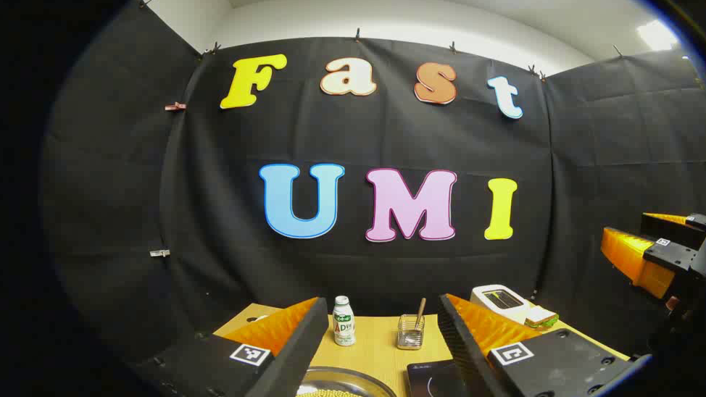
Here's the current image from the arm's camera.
more distant of the light wooden table @ (380, 352) / pixel (372, 42) ... pixel (372, 42)
measured depth of pixel (407, 40) (meters) ... 0.87
pixel (379, 286) depth estimate (meters) ... 0.85
pixel (371, 155) depth value (meters) ... 0.86
pixel (301, 143) camera depth (meters) ... 0.88
Euclidean distance pixel (372, 42) to the light wooden table @ (380, 352) (meters) ... 1.39
depth to pixel (338, 78) (meters) ... 0.87
pixel (522, 261) to pixel (301, 143) dist (meters) ... 1.12
